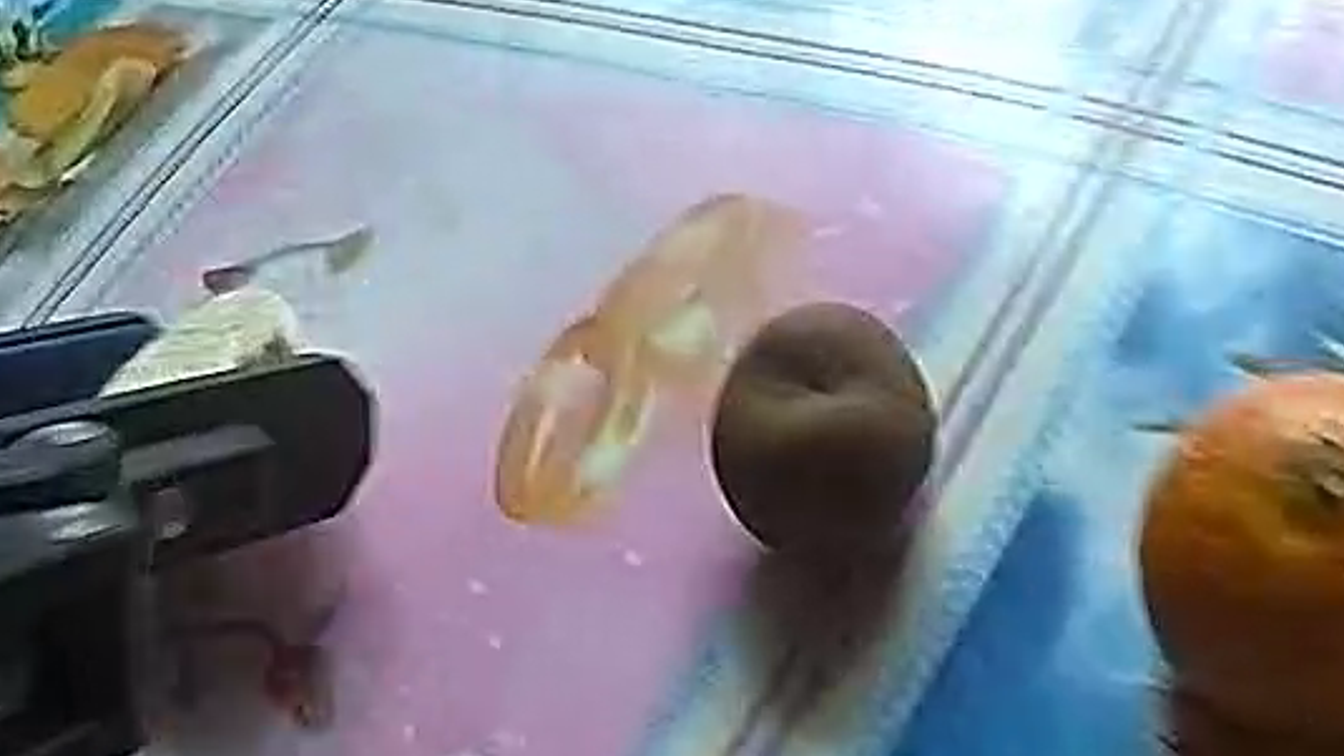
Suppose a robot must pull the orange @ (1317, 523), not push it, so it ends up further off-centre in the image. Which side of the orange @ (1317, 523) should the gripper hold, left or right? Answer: right
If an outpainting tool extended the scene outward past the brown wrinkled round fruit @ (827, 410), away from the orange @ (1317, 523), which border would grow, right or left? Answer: left
